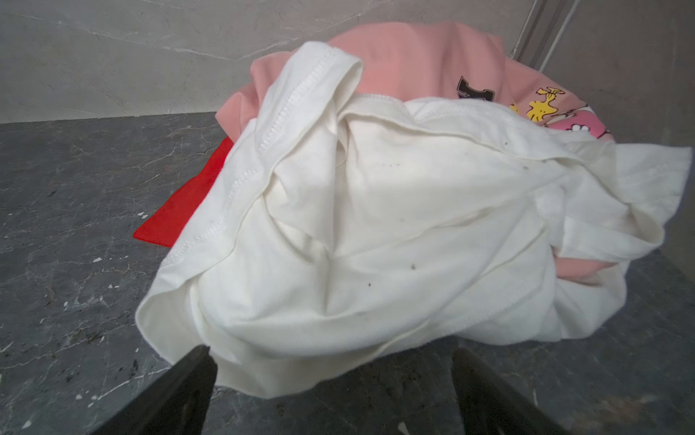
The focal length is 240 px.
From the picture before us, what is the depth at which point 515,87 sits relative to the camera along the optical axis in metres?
0.233

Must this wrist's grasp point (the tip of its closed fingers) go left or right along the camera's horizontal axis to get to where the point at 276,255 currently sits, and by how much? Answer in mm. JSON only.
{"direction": "left", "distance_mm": 25}

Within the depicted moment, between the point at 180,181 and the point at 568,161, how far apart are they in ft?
1.143

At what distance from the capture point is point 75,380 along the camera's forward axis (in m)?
0.161

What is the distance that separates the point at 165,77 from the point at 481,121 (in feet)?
1.518

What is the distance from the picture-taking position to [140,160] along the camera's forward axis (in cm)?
31.8

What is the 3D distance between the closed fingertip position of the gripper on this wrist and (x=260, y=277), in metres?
0.043

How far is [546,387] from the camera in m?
0.147

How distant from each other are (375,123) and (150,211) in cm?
25.5

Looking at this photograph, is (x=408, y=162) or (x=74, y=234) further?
(x=74, y=234)

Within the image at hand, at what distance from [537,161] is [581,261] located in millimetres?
54

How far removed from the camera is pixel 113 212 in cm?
26.0

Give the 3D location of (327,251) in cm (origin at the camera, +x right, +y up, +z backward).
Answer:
(-0.3, -1.4, -11.1)

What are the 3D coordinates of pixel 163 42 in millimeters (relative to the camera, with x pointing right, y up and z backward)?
(-250, 242, -358)

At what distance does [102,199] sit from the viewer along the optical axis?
27.3 cm

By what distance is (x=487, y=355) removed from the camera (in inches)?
6.26

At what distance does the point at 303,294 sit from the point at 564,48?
467mm

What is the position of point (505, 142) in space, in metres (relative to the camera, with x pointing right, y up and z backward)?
(0.096, 0.039, -0.134)

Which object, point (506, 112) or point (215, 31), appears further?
point (215, 31)

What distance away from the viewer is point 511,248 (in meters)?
0.114

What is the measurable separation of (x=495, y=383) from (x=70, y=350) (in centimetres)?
26.0

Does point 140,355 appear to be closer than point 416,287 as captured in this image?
No

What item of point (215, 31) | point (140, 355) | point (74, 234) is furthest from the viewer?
point (215, 31)

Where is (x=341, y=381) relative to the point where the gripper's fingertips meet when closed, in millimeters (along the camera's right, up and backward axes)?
(6, -47, -60)

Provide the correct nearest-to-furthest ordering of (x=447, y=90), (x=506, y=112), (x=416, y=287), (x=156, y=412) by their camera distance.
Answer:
(x=156, y=412) → (x=416, y=287) → (x=506, y=112) → (x=447, y=90)

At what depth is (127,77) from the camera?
388 mm

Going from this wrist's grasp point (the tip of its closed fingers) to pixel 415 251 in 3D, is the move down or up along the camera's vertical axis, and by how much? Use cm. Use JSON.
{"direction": "up", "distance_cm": 3.6}
